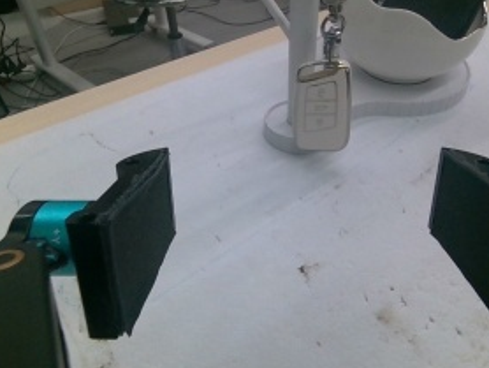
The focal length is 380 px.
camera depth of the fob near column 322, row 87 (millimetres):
257
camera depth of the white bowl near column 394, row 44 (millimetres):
310
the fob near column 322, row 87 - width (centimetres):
4
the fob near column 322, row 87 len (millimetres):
64
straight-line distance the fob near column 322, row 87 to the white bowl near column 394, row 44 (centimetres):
10
